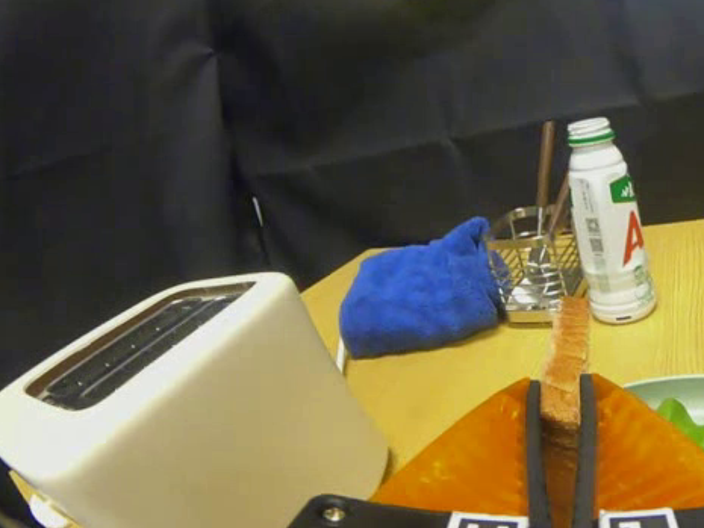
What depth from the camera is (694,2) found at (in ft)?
1.36

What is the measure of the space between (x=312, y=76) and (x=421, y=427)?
0.77 m

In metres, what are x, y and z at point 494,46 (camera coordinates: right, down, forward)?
(0.189, -0.364, 0.638)

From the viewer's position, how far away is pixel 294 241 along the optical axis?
1134mm

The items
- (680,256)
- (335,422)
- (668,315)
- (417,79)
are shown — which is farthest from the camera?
(417,79)

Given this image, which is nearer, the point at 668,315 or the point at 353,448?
the point at 353,448

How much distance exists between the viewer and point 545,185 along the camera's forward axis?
501 millimetres

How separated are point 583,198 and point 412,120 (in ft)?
1.54

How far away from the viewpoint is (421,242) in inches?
35.19

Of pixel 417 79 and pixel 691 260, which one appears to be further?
pixel 417 79

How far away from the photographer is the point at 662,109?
0.51 metres

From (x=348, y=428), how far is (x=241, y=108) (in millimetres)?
962

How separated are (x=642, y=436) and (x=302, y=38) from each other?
0.97m

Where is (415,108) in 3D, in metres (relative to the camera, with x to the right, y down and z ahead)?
(0.094, -0.290, 0.775)

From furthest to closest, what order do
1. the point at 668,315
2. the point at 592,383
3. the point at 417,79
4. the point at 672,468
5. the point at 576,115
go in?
the point at 417,79 → the point at 576,115 → the point at 668,315 → the point at 592,383 → the point at 672,468

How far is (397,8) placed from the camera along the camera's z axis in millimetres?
721

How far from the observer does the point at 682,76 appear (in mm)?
473

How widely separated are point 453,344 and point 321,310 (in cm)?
25.0

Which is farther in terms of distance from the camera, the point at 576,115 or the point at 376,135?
the point at 376,135

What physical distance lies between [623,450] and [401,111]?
780 millimetres

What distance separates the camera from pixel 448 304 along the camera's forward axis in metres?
0.48

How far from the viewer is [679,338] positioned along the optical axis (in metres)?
0.35

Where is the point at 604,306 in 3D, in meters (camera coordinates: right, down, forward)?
(0.227, 0.050, 0.412)
